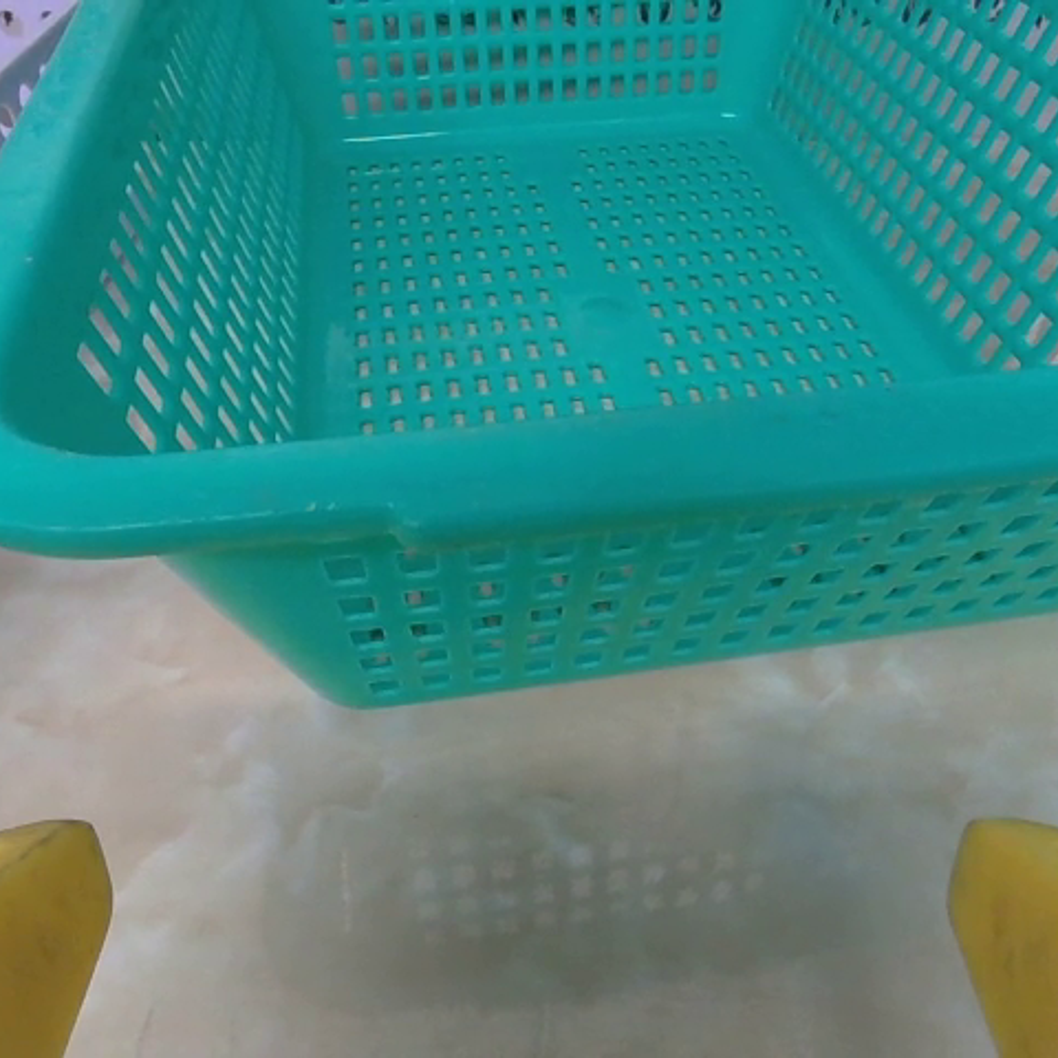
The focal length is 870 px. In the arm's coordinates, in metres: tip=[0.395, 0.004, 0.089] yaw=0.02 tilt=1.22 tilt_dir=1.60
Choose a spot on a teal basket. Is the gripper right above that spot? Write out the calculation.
Teal basket: pixel (519, 342)
Going straight down, the gripper lands at: (537, 1053)
Error right in the picture: about -0.005 m
Error up in the picture: about 0.203 m
Picture right, in the arm's axes = (cos(yaw), sin(yaw)) = (cos(0.02), sin(0.02)) = (1.000, 0.020)
Picture up, in the arm's axes = (-sin(yaw), cos(yaw)) = (-0.020, 1.000)
Move = error right * picture right + error up * picture up = -0.005 * (1.000, 0.020) + 0.203 * (-0.020, 1.000) = (-0.009, 0.203) m
New position = tip + move = (0.395, 0.004) + (-0.009, 0.203) = (0.386, 0.207) m
Length of the move = sqrt((-0.009)^2 + 0.203^2) = 0.203 m
Lined up (within 0.02 m)? 0.203 >= 0.02, so no
